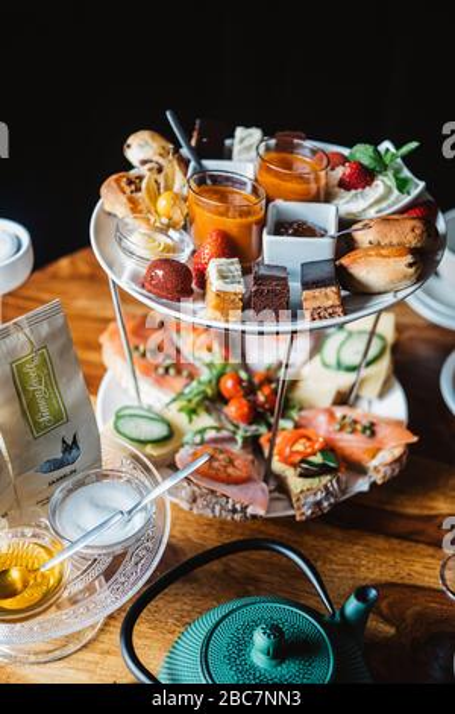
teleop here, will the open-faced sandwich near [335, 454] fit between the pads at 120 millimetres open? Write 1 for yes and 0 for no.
1

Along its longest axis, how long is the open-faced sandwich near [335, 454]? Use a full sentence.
Tip to tip, the open-faced sandwich near [335, 454] measures about 125 millimetres.

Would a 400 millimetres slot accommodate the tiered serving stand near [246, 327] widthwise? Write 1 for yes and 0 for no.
1

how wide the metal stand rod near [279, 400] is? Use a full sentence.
The metal stand rod near [279, 400] has a width of 6 millimetres.

